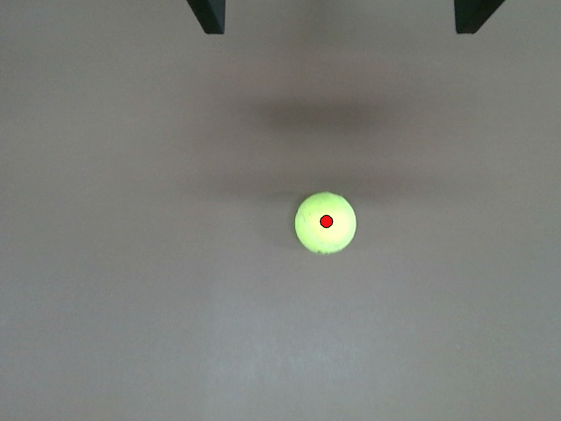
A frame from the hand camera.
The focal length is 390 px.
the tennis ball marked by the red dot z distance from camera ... 39.8 centimeters
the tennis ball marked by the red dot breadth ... 6.6 centimeters
